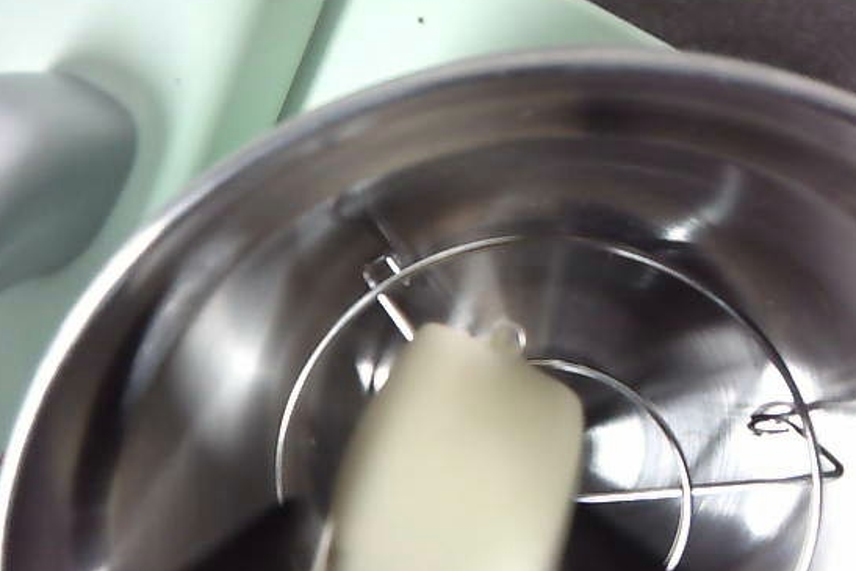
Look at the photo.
Q1. Which side of the chrome handle, left or right as the camera sees it, would you poke so that it slides farther from the smooth cream bun?
A1. Right.

Q2. Discarding the one that sits lower in the picture, which of the chrome handle or the smooth cream bun is kept?
A2. The chrome handle.

Q3. If the chrome handle were turned to face the smooth cream bun, would it be facing to the left or right in the photo?
A3. Right.

